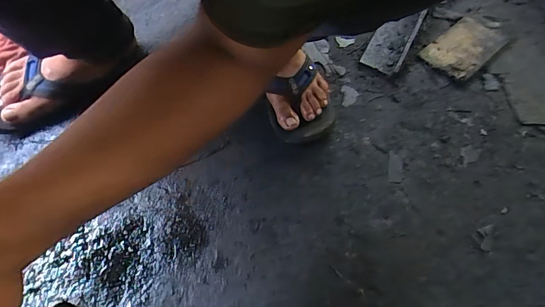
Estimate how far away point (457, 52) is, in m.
0.649
